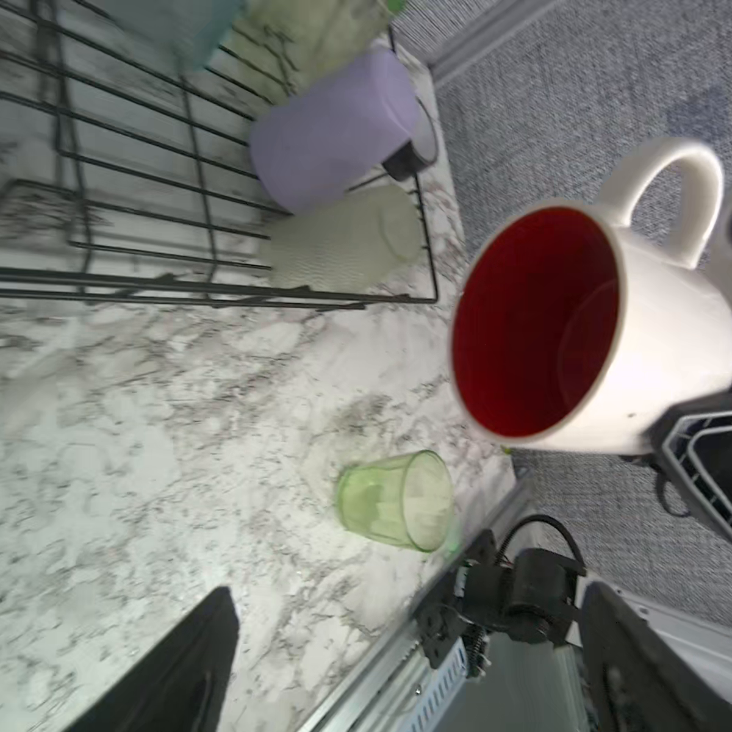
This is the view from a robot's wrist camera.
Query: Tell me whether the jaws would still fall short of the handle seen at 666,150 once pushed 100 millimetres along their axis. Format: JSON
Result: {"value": false}
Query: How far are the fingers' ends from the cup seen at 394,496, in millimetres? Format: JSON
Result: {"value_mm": 246}
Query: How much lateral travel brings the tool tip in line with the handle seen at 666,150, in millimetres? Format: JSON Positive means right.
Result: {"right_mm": 85}
